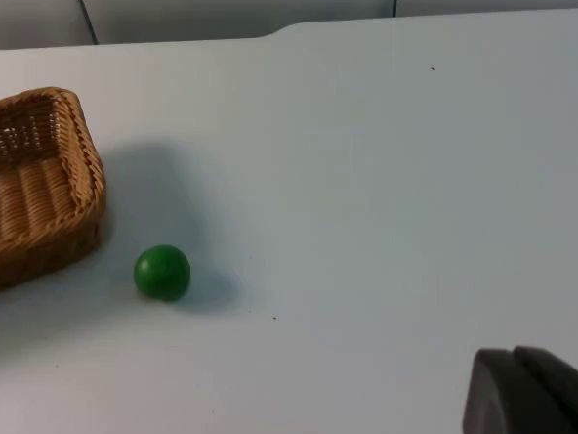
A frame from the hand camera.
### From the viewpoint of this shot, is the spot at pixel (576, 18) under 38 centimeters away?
no

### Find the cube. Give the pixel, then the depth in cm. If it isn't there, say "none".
none

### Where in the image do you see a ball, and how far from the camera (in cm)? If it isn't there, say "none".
(162, 272), 45.5 centimeters

